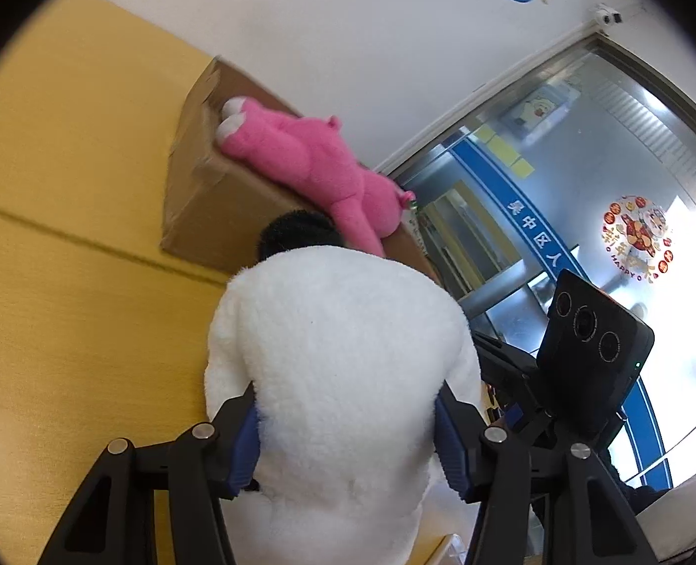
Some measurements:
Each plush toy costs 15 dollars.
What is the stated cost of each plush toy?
Each plush toy costs 15 dollars.
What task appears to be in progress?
The gripper appears to be picking up a plush toy, possibly to place it in the nearby box.
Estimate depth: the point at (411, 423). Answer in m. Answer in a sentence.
It's roughly 0.099 metres from the lens.
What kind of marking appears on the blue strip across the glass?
The blue strip bears white Chinese characters.
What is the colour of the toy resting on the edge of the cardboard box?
The toy resting on the edge of the box is pink.
